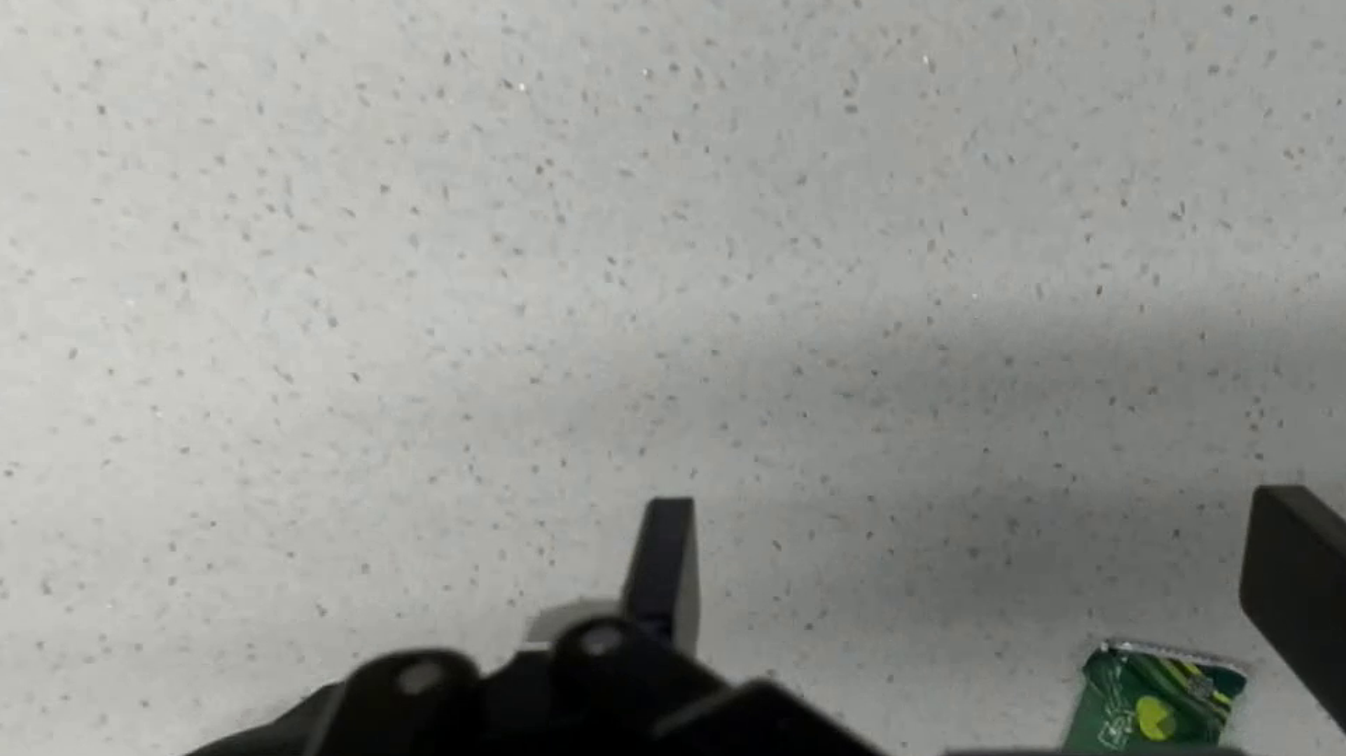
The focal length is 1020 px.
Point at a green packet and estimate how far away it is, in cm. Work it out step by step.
Position in the image: (1159, 696)
Endpoints: (1083, 692), (1228, 720)
Span in pixels = sqrt((1228 - 1083)**2 + (720 - 692)**2) = 148 px
True span ~ 4.8 cm
Distance from the camera = focal length * true span / span in pixels = 1020 * 4.8 / 148 = 33.1 cm
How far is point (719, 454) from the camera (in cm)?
31.0
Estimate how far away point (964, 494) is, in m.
0.318
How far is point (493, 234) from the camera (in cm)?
28.7
